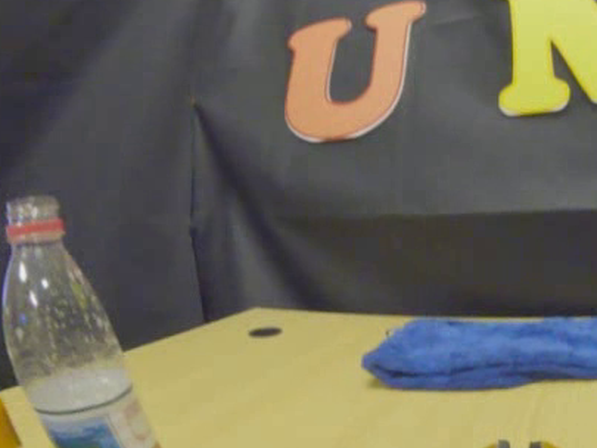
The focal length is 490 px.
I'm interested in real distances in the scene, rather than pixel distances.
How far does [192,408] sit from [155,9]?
1074 mm

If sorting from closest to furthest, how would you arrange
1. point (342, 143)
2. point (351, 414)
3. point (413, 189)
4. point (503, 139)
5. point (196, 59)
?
1. point (351, 414)
2. point (503, 139)
3. point (413, 189)
4. point (342, 143)
5. point (196, 59)

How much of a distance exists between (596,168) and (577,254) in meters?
0.156

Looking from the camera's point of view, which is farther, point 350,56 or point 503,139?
point 350,56

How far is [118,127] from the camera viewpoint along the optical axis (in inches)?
42.23

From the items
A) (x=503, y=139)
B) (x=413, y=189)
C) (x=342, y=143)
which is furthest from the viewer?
(x=342, y=143)

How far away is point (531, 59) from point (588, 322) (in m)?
0.494

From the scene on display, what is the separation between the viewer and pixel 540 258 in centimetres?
69.0

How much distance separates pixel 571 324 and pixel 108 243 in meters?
0.935

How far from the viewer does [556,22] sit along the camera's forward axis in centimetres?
66.4

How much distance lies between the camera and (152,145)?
105.4 cm

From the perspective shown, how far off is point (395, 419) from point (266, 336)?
432 millimetres

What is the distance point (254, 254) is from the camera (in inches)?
43.51

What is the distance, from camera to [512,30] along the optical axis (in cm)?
72.1

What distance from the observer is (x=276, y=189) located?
3.348 feet

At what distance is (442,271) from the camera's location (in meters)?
0.808

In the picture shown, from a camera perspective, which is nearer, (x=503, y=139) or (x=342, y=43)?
(x=503, y=139)

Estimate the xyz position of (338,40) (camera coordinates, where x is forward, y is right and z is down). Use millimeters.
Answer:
(972, 51, -435)

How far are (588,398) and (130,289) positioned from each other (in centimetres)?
93.1

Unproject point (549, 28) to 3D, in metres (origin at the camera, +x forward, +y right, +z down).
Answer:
(0.674, 0.374, -0.384)

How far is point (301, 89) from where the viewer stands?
1026 millimetres

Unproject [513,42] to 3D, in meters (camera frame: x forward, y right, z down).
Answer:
(0.721, 0.332, -0.363)

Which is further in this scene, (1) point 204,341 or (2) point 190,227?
(2) point 190,227
